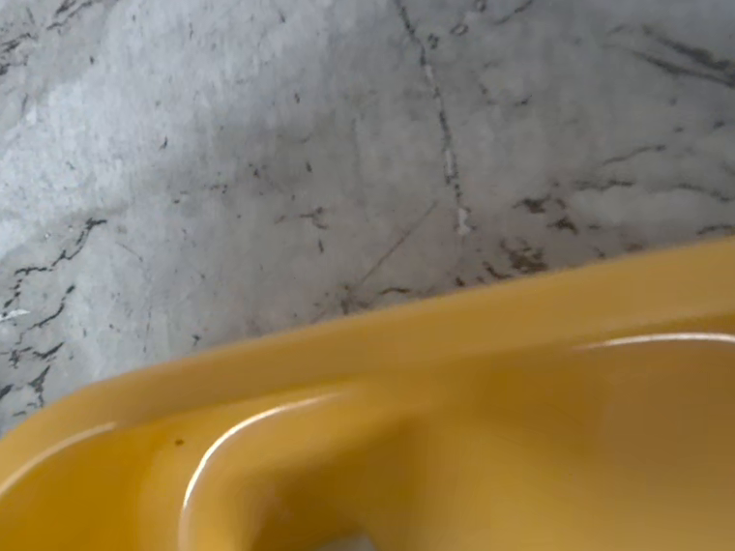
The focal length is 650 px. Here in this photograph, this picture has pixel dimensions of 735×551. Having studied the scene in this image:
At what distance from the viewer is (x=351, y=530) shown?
132 mm

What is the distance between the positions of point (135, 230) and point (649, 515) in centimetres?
10.8

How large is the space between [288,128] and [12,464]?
8.3 cm

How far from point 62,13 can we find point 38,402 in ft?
0.289

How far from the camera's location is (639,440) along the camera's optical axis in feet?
0.411

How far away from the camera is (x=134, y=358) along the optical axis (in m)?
0.141

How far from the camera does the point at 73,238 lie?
14.1cm

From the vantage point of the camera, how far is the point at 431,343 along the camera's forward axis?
0.218ft

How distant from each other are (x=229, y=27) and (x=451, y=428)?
87 mm

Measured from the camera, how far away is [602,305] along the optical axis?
6.6cm

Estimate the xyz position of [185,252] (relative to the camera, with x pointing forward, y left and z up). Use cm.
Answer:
(13.8, 4.1, 0.5)

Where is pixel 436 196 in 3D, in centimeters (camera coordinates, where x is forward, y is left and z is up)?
(13.1, -1.1, 1.4)

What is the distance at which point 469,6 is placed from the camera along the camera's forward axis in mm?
129

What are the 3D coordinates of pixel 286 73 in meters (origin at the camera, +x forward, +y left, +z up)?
(0.133, 0.018, 0.039)

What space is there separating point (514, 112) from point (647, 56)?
2.2 centimetres

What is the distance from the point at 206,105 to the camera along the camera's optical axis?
13.5 centimetres

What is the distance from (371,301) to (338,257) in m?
0.010

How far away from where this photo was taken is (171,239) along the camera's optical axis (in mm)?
138
